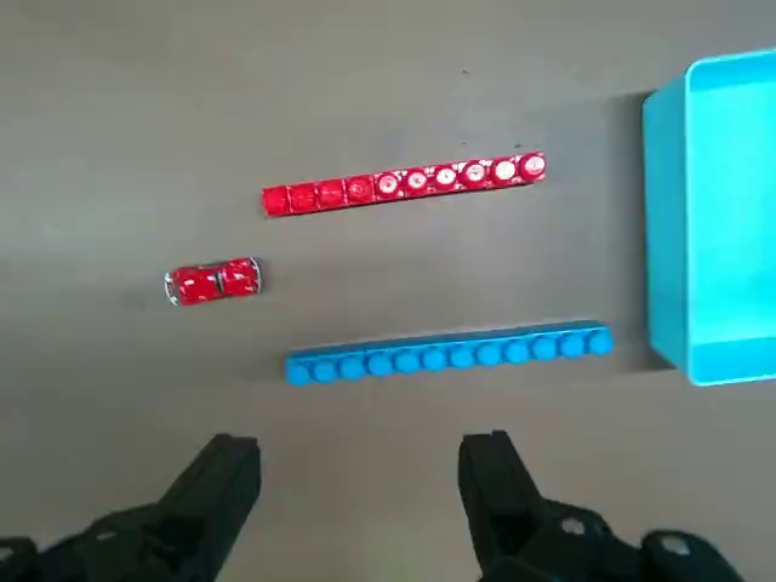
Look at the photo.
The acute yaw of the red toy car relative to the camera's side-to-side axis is 8 degrees.
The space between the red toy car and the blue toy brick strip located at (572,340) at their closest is 0.08 m.
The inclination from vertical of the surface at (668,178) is 2 degrees.
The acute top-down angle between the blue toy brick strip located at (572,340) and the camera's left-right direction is 6 degrees.
